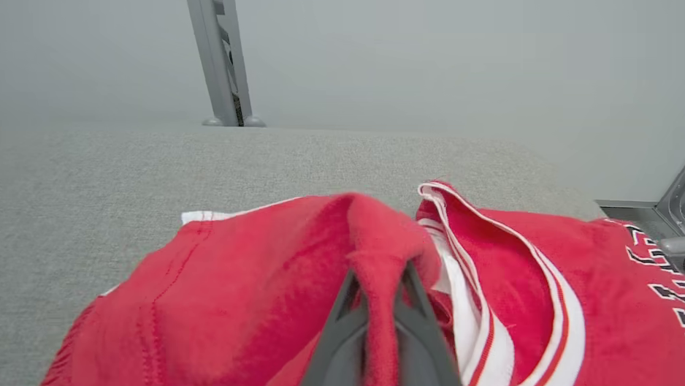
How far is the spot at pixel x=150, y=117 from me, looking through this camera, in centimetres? 68.4 centimeters
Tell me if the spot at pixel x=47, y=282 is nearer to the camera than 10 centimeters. No
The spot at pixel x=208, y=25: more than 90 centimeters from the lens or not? No
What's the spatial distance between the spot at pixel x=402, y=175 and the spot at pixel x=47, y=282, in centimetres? 26.0 centimeters
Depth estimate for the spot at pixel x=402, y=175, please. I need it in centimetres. 32.8 centimeters
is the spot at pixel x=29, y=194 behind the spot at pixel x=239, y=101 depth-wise No
